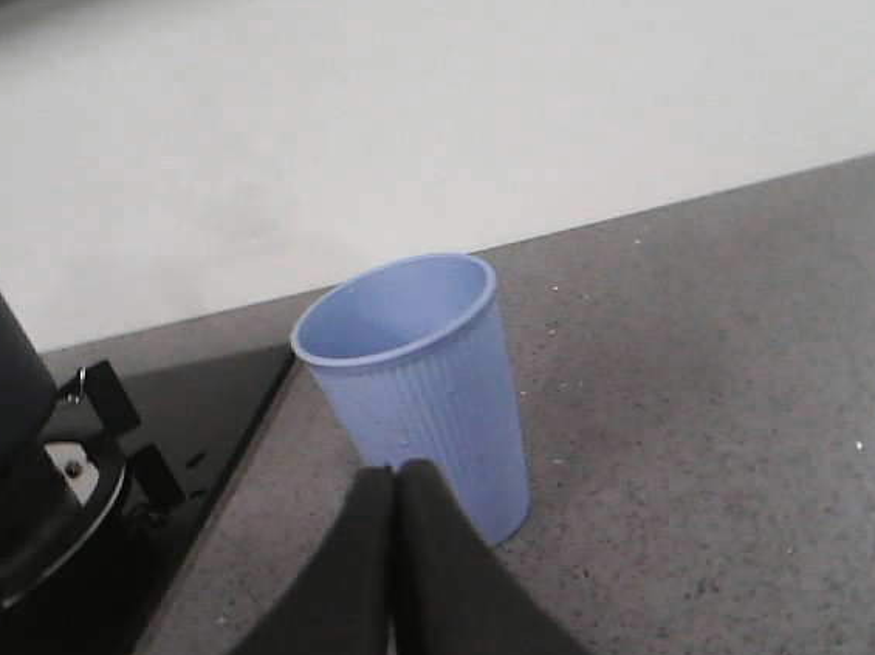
Input: Still short of the light blue ribbed plastic cup at (422, 375) after the jaws advance 29 cm straight ahead? Return a boolean.
Output: false
Input: How far left or right should I steer the arm to line up with the light blue ribbed plastic cup at (422, 375) in cm?
Output: Best guess: 0.8 cm to the right.
